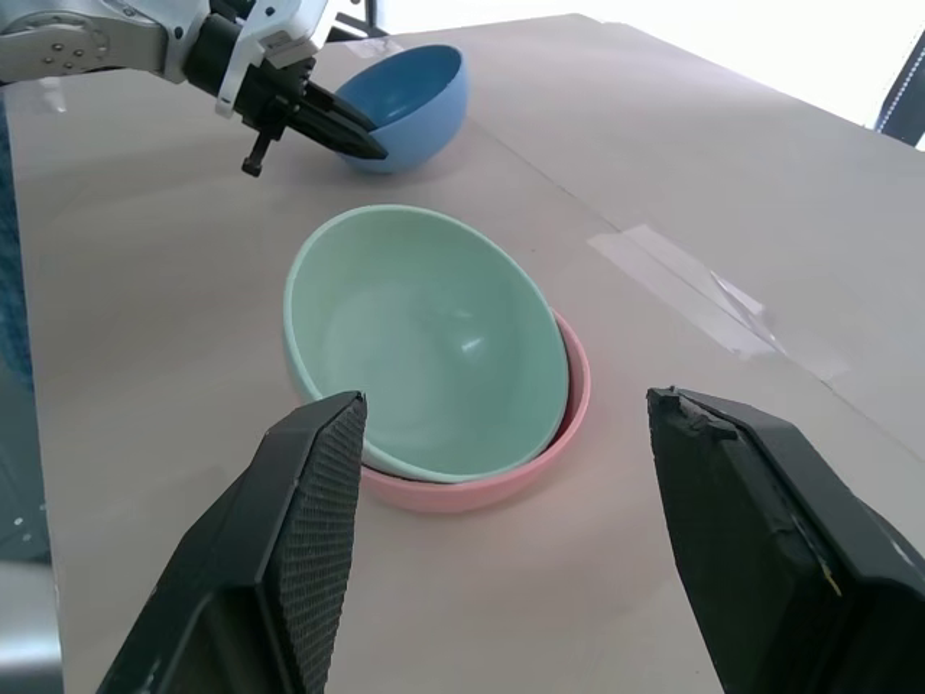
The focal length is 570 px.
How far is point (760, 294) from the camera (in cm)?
40.2
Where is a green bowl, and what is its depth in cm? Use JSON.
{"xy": [409, 311], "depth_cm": 28.7}
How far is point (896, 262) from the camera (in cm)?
44.1
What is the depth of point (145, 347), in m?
0.329
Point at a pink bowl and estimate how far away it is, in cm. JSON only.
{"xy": [425, 498], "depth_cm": 23.1}
